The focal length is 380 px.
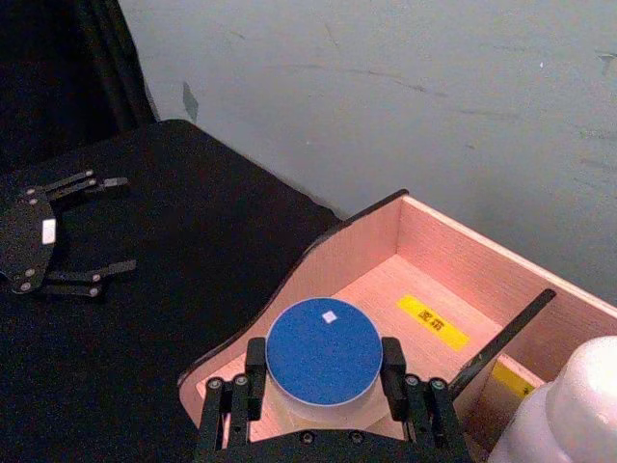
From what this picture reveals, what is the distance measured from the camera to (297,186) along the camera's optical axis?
54.0 centimetres

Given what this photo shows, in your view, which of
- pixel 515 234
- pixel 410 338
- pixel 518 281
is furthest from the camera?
pixel 515 234

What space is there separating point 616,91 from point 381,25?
6.77 inches

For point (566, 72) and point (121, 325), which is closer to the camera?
point (566, 72)

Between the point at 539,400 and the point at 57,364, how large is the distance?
38.3cm

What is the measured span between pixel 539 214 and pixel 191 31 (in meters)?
0.531

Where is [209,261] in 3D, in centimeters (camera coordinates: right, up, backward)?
(-11.0, -3.5, -43.3)

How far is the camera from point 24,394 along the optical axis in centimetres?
32.5

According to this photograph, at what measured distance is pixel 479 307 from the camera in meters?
0.248

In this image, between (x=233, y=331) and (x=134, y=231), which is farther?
(x=134, y=231)

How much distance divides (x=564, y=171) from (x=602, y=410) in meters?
0.198

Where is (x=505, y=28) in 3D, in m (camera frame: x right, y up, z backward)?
(0.125, 0.127, -0.235)

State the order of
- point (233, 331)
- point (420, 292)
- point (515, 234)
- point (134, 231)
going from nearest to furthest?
point (420, 292) → point (515, 234) → point (233, 331) → point (134, 231)

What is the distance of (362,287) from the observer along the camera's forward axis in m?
0.274

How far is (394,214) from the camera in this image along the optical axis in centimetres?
26.8

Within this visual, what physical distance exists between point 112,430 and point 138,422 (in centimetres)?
2.0

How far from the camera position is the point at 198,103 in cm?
67.5

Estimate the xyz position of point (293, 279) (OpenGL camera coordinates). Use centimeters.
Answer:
(-0.8, -2.9, -23.4)

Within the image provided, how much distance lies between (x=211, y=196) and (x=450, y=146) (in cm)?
33.9

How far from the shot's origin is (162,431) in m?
0.291

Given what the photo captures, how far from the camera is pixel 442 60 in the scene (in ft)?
0.911

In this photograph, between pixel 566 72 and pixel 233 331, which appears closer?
pixel 566 72

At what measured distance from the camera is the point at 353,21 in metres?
0.324
